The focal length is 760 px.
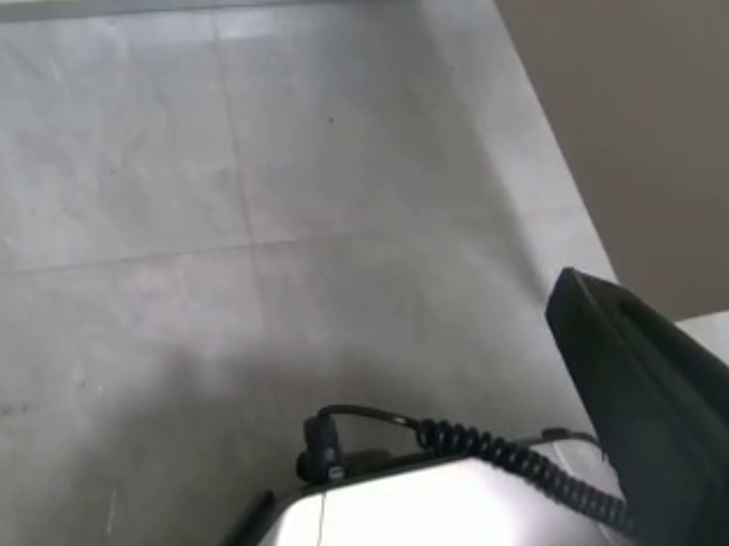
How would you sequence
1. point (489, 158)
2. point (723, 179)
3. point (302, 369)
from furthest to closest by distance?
1. point (489, 158)
2. point (302, 369)
3. point (723, 179)

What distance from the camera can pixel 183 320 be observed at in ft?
2.36

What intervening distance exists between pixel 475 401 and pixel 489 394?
18 millimetres

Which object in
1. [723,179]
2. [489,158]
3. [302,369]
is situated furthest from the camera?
[489,158]

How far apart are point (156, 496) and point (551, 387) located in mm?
437

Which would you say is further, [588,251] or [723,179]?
[588,251]

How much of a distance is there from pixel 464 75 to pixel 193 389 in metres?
0.47

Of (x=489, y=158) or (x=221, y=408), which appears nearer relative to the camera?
(x=221, y=408)

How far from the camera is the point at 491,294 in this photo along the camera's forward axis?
840 mm

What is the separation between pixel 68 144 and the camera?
71.5 cm

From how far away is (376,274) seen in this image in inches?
31.55

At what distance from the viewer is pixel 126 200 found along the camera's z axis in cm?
72.6

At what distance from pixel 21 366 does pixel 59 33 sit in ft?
1.10

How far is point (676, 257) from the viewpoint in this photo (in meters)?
0.68

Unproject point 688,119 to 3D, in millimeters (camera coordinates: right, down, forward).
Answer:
(245, -118, 652)

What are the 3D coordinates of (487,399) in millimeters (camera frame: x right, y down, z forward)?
(123, 133, 821)

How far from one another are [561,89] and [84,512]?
0.59 m

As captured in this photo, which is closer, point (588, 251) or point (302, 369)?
point (302, 369)

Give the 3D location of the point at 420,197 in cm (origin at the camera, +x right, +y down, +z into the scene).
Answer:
(5.3, -7.9, 84.1)

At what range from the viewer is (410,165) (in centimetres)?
84.6

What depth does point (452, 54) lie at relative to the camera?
89.1 centimetres

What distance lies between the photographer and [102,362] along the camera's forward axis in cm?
68.5

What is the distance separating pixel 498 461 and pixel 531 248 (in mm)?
363
